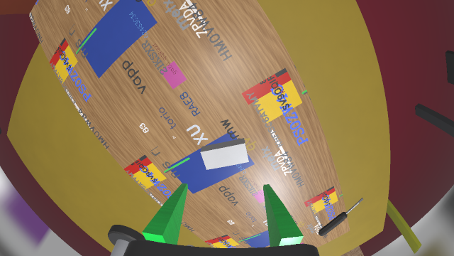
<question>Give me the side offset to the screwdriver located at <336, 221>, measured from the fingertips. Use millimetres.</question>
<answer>Roughly 196 millimetres right for the screwdriver located at <336, 221>.</answer>
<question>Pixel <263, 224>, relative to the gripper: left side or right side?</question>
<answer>Easy: right.</answer>
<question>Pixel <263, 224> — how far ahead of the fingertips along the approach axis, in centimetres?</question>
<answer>I'd say 6.1 centimetres.</answer>
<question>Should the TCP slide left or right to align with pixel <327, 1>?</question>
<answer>right</answer>
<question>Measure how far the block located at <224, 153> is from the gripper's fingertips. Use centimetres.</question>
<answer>Around 4.5 centimetres to the block located at <224, 153>.</answer>
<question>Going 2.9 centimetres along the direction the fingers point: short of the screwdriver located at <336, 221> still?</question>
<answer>yep</answer>
